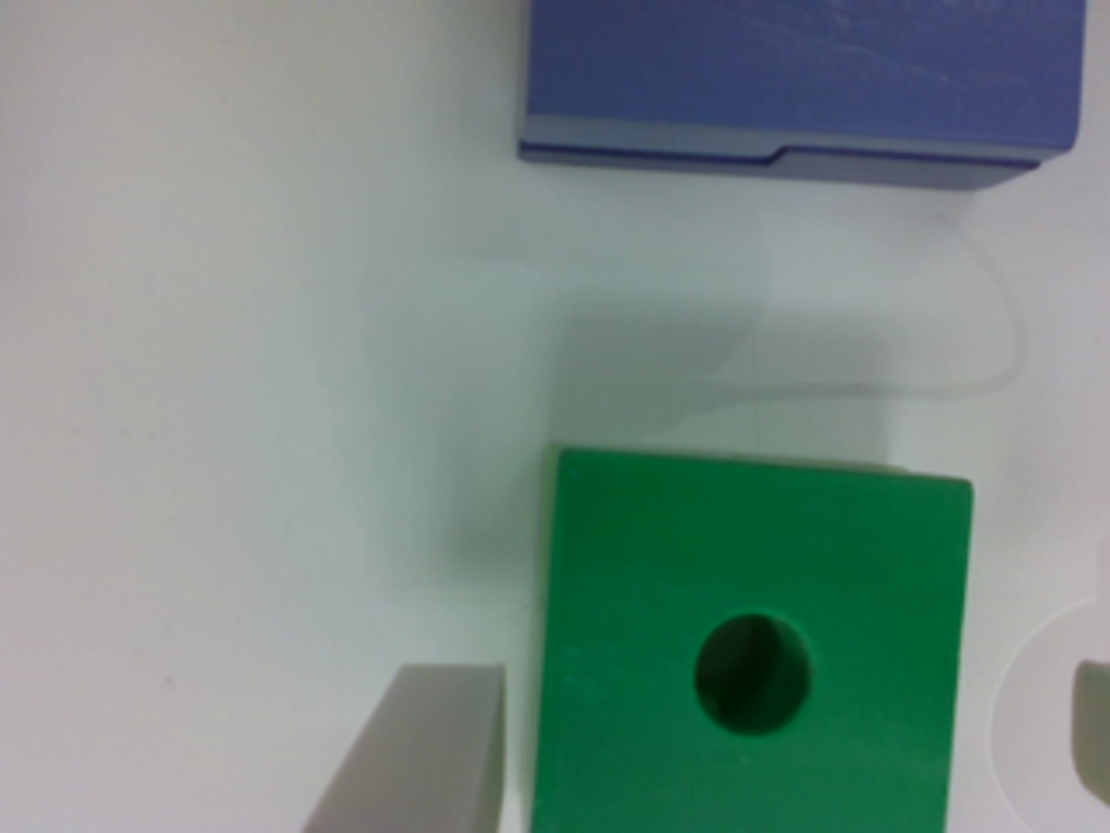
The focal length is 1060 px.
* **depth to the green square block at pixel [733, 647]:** 15cm
